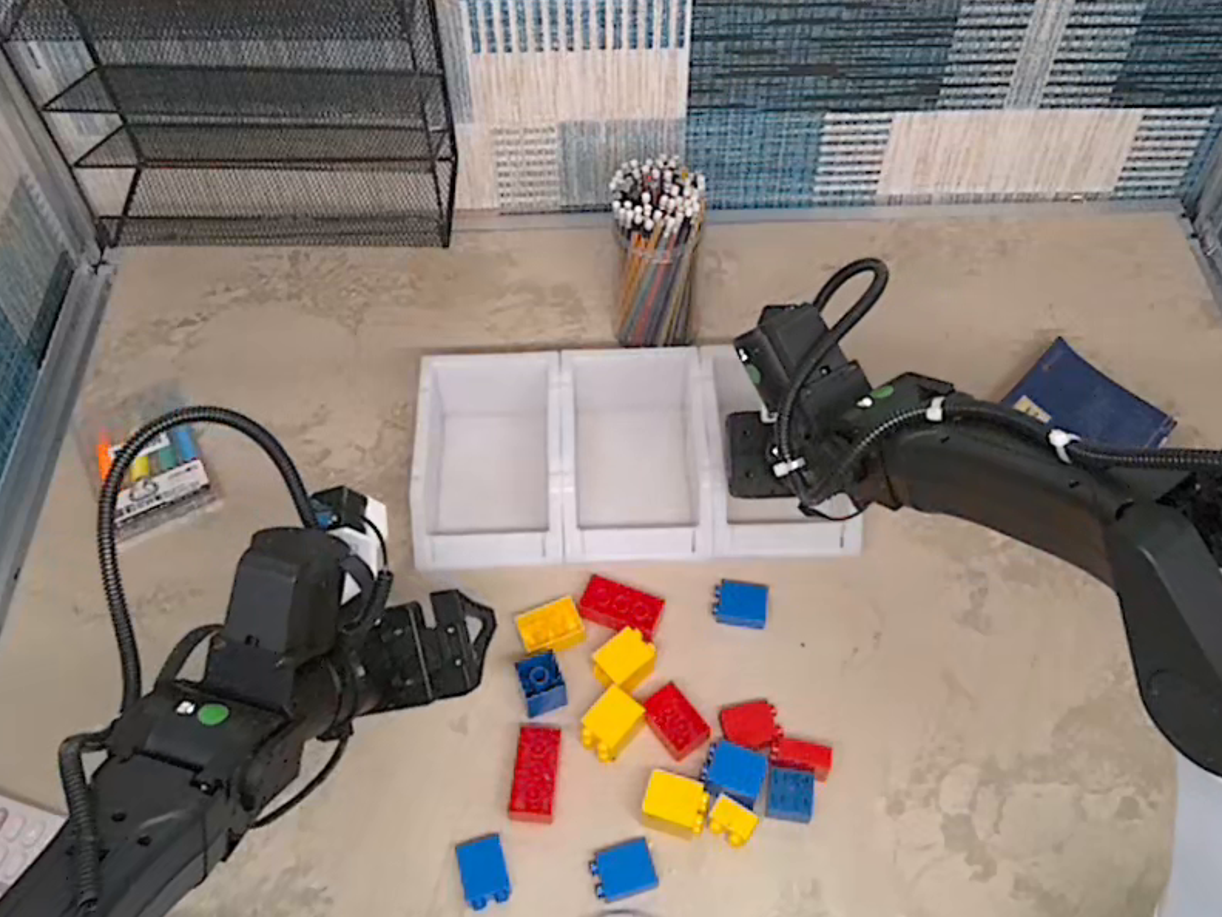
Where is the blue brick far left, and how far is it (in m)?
(483, 869), 0.818 m
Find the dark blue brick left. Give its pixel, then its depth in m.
(542, 678), 0.875 m
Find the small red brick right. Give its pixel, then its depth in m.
(815, 760), 0.853 m
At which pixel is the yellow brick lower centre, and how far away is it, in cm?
(616, 717), 87.1 cm
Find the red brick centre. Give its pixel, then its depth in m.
(668, 715), 0.884 m
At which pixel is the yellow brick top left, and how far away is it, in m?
(556, 629), 0.932 m
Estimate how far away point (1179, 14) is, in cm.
109.1
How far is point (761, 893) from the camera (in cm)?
82.0
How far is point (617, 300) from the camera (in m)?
1.088
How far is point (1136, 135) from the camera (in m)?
1.203
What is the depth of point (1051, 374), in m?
1.084
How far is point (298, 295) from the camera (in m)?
1.171
